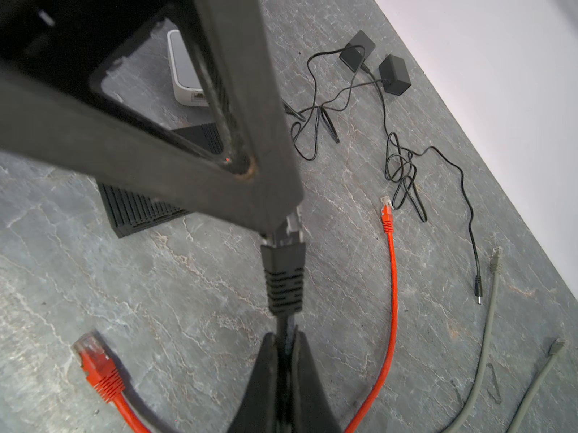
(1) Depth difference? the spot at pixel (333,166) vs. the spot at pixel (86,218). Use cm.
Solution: 12.1
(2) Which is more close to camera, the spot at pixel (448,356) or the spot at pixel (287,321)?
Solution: spot at pixel (287,321)
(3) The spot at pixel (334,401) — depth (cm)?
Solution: 23.0
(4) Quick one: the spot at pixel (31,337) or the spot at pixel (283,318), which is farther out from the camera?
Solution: spot at pixel (31,337)
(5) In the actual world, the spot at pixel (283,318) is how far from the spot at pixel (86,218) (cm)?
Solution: 19.0
